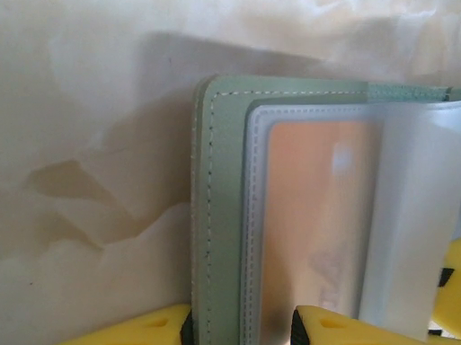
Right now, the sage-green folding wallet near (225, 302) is 1.3 centimeters from the gripper tips.
